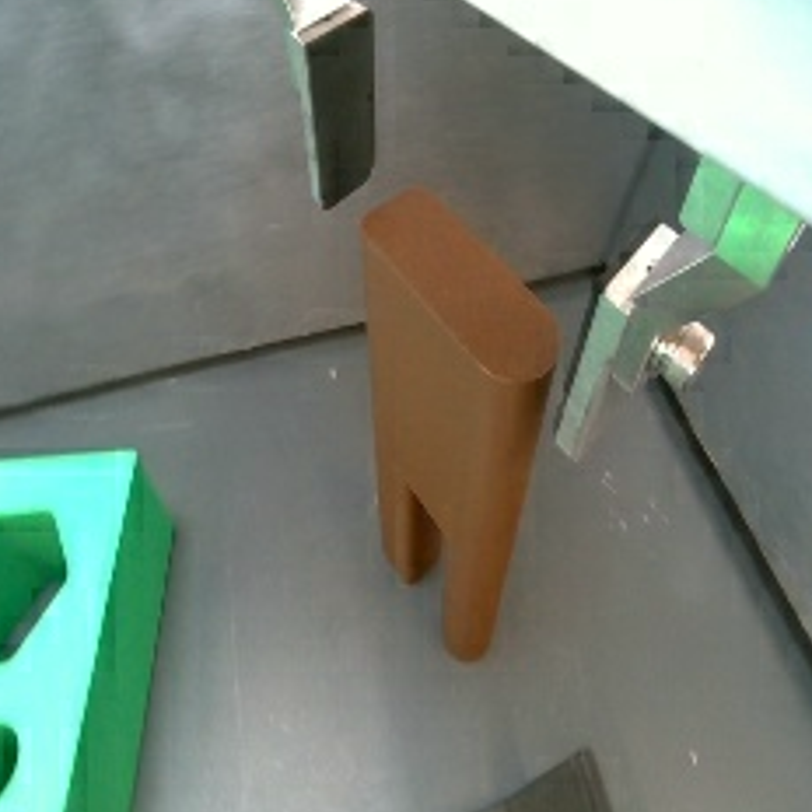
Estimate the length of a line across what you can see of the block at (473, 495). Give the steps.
Actual size ≈ 14.7 cm
Edge pixels: (456, 219), (483, 652)
Size in pixels = √((483 − 456)² + (652 − 219)²) = 434 px
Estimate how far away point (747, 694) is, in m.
0.24
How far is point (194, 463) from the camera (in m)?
0.30
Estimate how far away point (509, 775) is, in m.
0.23
